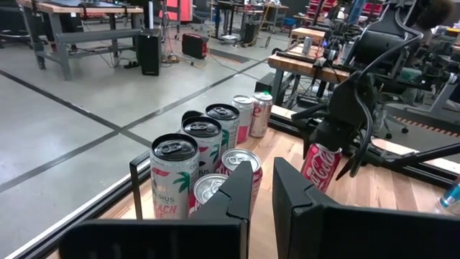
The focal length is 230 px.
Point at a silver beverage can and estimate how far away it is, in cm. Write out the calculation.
Location: (262, 98)
Edge pixels: (259, 137), (263, 92)
Size in pixels = √((263 − 259)² + (137 − 92)²) = 45 px
True size ≈ 13.2 cm
Depth = focal length × true size ÷ size in pixels = 230 × 13.2 ÷ 45 = 67.5 cm
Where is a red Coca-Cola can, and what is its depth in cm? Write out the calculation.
Location: (321, 162)
Edge pixels: (305, 158), (334, 171)
Size in pixels = √((334 − 305)² + (171 − 158)²) = 32 px
True size ≈ 5.4 cm
Depth = focal length × true size ÷ size in pixels = 230 × 5.4 ÷ 32 = 38.8 cm
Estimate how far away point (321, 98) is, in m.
2.564
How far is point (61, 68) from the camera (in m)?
3.176
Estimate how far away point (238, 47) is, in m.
5.424
